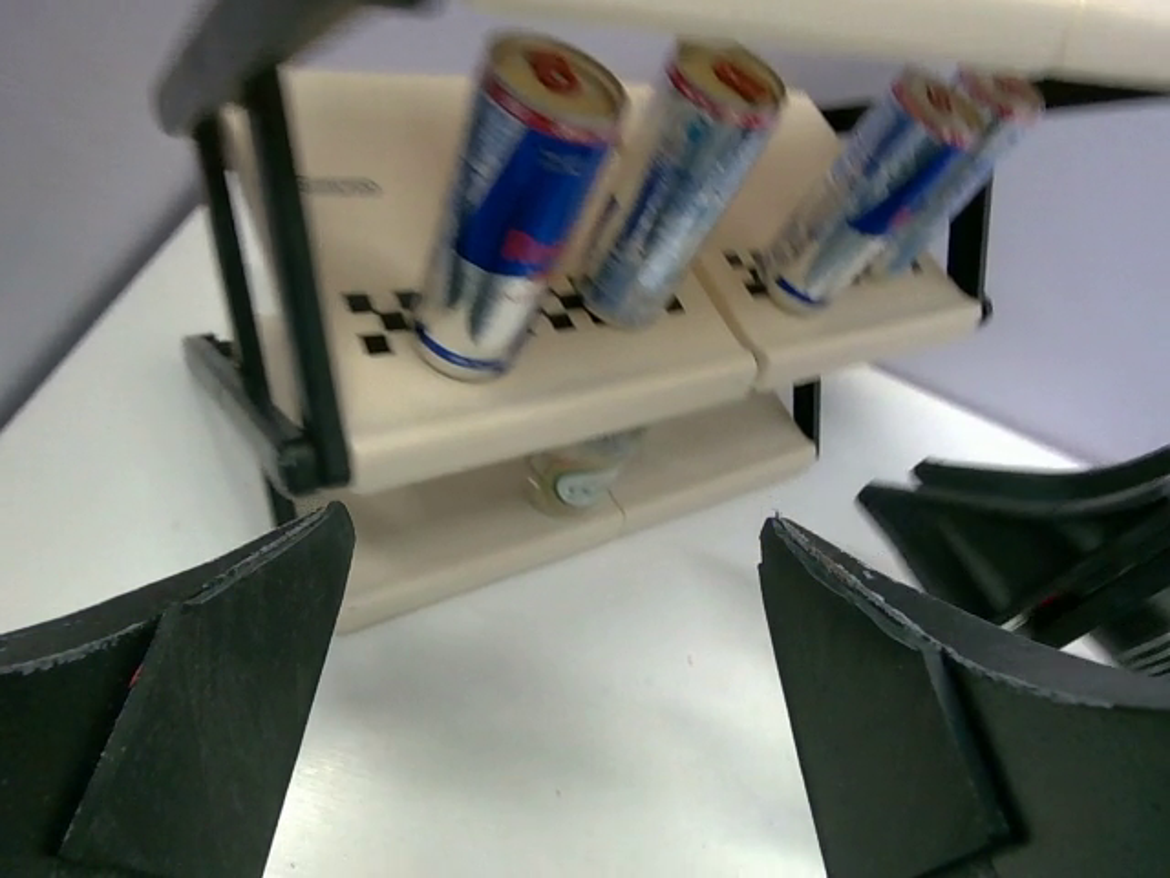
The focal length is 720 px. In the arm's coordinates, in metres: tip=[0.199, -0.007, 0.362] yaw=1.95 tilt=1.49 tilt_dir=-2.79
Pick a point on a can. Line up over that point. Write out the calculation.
Can: pixel (545, 105)
Going straight down, the gripper lands at: (351, 786)
Gap right in the picture: about -0.012 m (measured parallel to the ground, though from here the point appears right of the landing spot)
Gap up in the picture: about 0.136 m
Picture right, in the arm's axes = (cos(yaw), sin(yaw)) = (cos(1.95), sin(1.95)) = (-0.370, 0.929)
Picture up, in the arm's axes = (-sin(yaw), cos(yaw)) = (-0.929, -0.370)
Move = gap right * picture right + gap up * picture up = -0.012 * (-0.370, 0.929) + 0.136 * (-0.929, -0.370) = (-0.122, -0.061) m
Goal = tip + move = (0.199, -0.007) + (-0.122, -0.061) = (0.077, -0.068) m
Length of the move = sqrt((-0.122)^2 + (-0.061)^2) = 0.136 m
Lined up before moving (within 0.02 m)? 0.136 >= 0.02, so no
